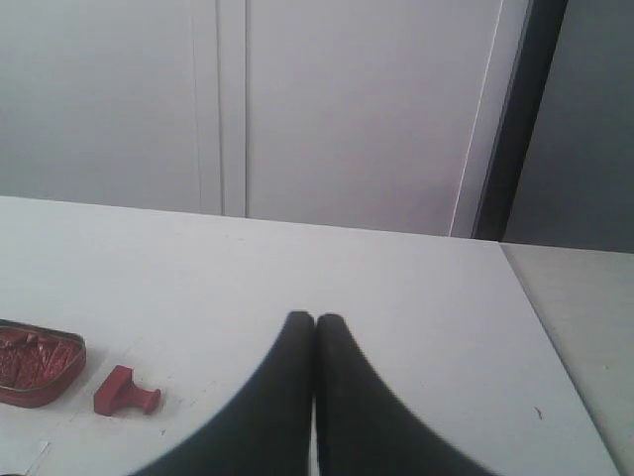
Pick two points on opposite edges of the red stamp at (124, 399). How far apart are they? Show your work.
Real span ≈ 5.0 cm
Endpoints: (103, 383), (144, 414)
Span in pixels = √((144 - 103)² + (414 - 383)²) = 51 px
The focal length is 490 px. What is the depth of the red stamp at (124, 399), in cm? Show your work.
Distance = focal length × real span / span in pixels = 490 × 5.0 / 51 = 48.0 cm
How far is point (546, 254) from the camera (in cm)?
81.1
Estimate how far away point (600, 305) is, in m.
0.685
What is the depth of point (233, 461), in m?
0.061
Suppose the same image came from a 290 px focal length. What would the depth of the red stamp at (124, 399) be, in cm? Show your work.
Distance = focal length × real span / span in pixels = 290 × 5.0 / 51 = 28.4 cm
